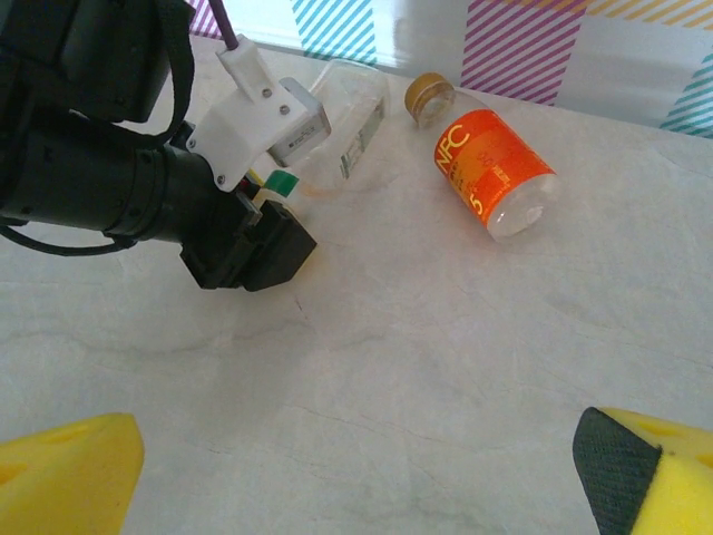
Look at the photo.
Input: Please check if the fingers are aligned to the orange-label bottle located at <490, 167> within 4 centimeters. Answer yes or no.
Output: no
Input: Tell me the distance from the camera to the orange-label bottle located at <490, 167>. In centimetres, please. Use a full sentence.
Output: The camera is separated from the orange-label bottle located at <490, 167> by 29.5 centimeters.
